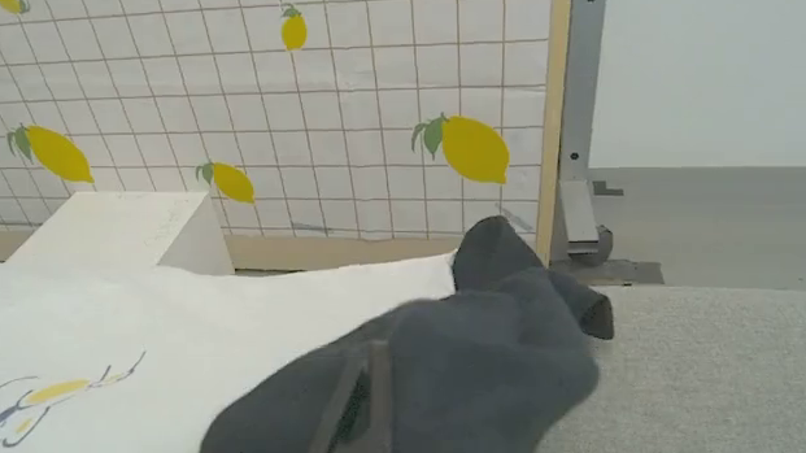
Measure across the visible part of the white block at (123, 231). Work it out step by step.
Actual size ≈ 25.3 cm
Endpoints: (37, 229), (223, 234)
Size in pixels = √((223 − 37)² + (234 − 229)²) = 186 px
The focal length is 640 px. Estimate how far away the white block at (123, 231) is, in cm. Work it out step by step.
Distance from the camera = focal length × actual size / size in pixels = 640 × 25.3 / 186 = 87.1 cm
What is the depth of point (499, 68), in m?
0.705
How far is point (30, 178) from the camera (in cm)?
94.0
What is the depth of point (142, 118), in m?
0.837
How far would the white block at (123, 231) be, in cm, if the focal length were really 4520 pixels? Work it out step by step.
Distance from the camera = focal length × actual size / size in pixels = 4520 × 25.3 / 186 = 614.8 cm
